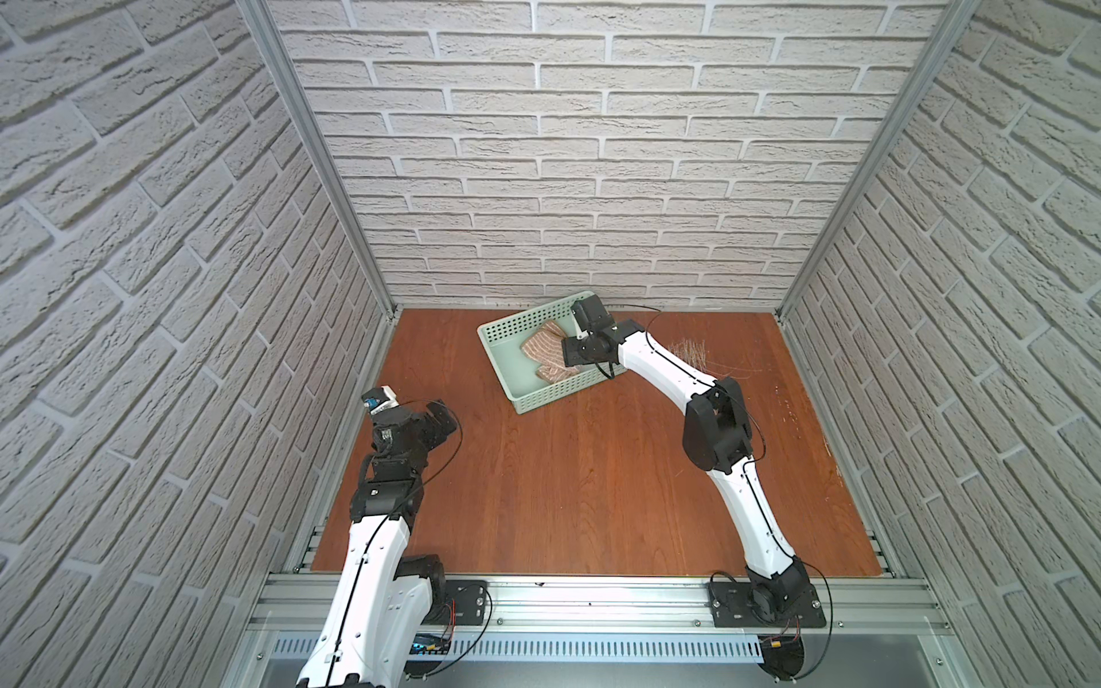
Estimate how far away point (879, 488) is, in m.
0.897
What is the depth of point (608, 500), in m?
0.884
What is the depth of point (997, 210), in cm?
64.7
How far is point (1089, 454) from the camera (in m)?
0.534
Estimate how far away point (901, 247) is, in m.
0.839
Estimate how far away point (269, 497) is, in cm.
77.6
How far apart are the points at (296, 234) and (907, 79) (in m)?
1.232
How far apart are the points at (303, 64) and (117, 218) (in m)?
0.480
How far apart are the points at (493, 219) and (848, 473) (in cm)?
104.6
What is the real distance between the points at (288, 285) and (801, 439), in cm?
116.2
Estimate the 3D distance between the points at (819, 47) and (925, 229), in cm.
39.0
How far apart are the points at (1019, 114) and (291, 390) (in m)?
1.314
